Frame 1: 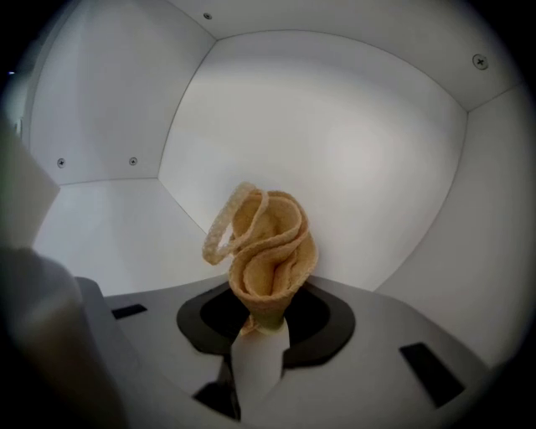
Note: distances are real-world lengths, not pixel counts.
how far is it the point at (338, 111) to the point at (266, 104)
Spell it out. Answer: seven centimetres
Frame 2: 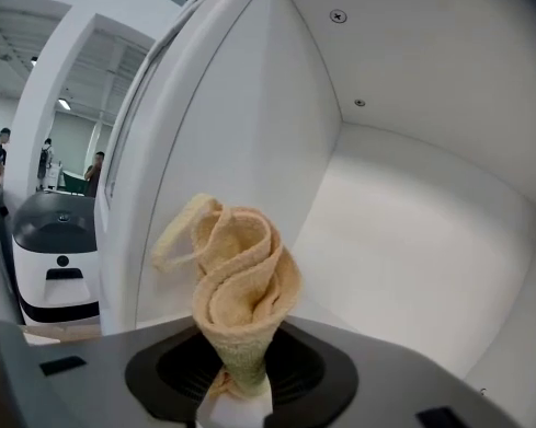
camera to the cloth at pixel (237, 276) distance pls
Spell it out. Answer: eight centimetres
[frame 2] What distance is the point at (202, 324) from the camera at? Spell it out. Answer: six centimetres
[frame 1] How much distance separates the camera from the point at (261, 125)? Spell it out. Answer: eleven centimetres
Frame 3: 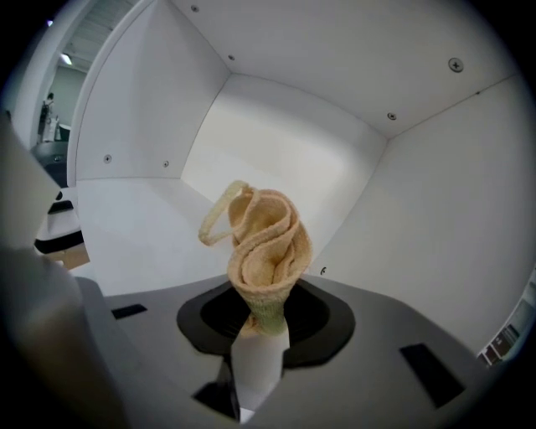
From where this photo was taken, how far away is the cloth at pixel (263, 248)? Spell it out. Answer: eight centimetres
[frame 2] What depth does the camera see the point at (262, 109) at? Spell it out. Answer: thirteen centimetres
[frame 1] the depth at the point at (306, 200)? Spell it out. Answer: eleven centimetres
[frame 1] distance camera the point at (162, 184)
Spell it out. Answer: twenty-one centimetres
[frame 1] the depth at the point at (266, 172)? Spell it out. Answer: twelve centimetres
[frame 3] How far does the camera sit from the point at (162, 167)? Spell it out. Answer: twenty-four centimetres
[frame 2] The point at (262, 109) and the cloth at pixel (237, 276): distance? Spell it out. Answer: thirteen centimetres
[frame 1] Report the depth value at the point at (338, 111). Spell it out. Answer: eight centimetres
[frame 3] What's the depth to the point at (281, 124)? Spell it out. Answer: twenty-two centimetres
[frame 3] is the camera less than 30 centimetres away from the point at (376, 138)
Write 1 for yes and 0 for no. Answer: 1
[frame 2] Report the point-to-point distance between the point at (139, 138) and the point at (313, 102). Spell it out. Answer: eighteen centimetres
